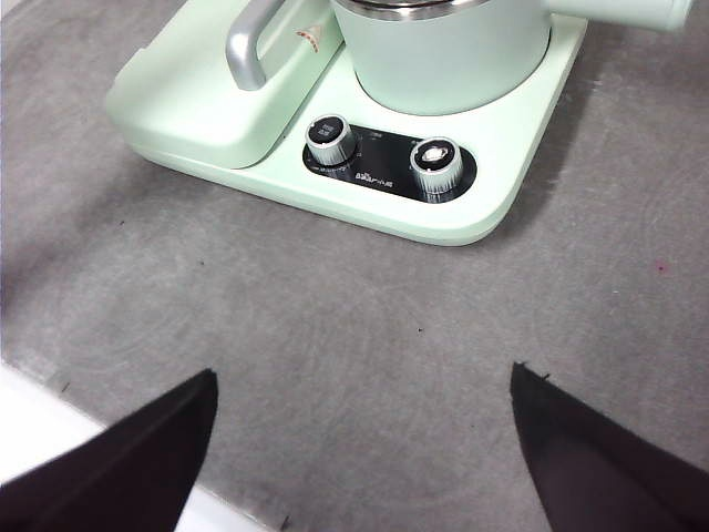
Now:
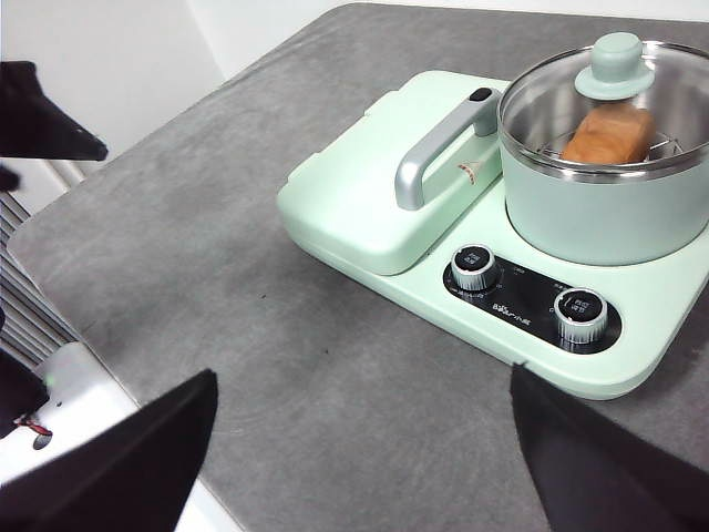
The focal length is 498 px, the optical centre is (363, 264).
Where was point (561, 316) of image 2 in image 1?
[419, 170]
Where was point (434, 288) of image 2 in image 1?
[296, 171]
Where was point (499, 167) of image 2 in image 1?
[339, 26]
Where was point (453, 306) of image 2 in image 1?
[318, 185]
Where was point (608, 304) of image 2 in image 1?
[461, 148]
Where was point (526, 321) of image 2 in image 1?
[389, 184]
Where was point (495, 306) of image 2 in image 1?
[358, 175]
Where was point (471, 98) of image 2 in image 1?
out of view
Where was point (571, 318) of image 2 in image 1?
[428, 169]
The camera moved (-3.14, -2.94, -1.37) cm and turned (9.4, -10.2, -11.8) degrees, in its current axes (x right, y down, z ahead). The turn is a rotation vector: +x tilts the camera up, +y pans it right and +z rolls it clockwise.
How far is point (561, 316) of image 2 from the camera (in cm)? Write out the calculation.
Match in image 1: (419, 170)
Lens distortion: small
With the camera's turn undone = (419, 170) rotated by (-9.4, 10.2, 11.8) degrees = (520, 273)
Shift in y = 273 − 316 = -43 px
Pixels from centre = 273 − 264 = 9 px
Depth = (focal length × move down − pixels from centre × move ahead) / shift = (498 × (-2.94) − 9 × (-1.37)) / (-43) = (-1464.12 − (-12.33)) / (-43) = -1451.79 / (-43) = 33.8 cm
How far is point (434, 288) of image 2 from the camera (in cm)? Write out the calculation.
Match in image 1: (296, 171)
Lens distortion: small
With the camera's turn undone = (296, 171) rotated by (-9.4, 10.2, 11.8) degrees = (397, 251)
Shift in x = 397 − 434 = -37 px
Pixels from centre = 397 − 363 = 34 px
Depth = (focal length × move right − pixels from centre × move ahead) / shift = (498 × (-3.14) − 34 × (-1.37)) / (-37) = (-1563.72 − (-46.58)) / (-37) = -1517.14 / (-37) = 41.0 cm
